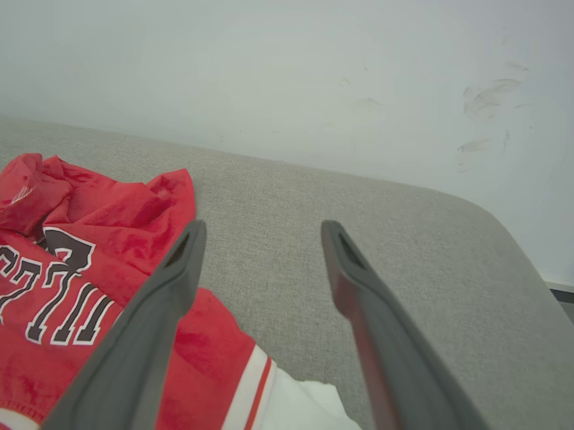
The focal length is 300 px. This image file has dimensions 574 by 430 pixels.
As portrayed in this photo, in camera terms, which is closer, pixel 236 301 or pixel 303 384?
pixel 303 384

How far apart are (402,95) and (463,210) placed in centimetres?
22.5

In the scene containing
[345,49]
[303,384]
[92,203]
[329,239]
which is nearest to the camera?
[329,239]

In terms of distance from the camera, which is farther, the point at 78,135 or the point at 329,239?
the point at 78,135

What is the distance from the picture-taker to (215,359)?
19.1 centimetres

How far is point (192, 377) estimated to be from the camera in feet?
0.559

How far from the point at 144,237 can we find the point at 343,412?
0.209 m

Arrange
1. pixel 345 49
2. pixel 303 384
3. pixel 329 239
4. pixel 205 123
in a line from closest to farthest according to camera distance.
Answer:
1. pixel 329 239
2. pixel 303 384
3. pixel 345 49
4. pixel 205 123

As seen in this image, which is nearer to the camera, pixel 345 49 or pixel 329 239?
pixel 329 239

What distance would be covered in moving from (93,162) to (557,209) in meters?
0.867

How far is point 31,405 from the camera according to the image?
15.8 centimetres

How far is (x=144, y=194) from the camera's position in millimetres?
276

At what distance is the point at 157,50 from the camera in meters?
0.503

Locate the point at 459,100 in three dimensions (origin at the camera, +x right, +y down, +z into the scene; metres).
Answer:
(0.297, -0.198, 0.521)

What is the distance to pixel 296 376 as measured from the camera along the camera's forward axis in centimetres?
21.4

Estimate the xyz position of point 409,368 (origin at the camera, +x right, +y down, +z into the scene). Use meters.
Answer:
(0.026, 0.032, 0.063)

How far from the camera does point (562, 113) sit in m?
0.518

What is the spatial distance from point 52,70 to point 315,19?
523 millimetres

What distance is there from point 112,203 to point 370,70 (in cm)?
45.6

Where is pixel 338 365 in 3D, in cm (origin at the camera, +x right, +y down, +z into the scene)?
(3.9, 11.5, 22.6)

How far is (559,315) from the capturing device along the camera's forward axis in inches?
12.52

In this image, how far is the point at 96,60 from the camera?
0.518 metres

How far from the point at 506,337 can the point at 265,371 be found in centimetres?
23.4
